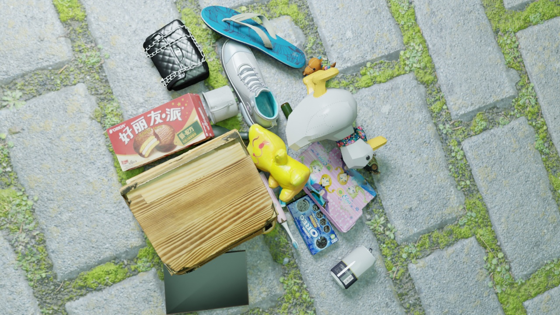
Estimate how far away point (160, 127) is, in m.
0.935
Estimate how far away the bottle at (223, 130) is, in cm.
102.8
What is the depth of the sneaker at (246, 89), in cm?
99.5
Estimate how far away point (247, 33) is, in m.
1.001
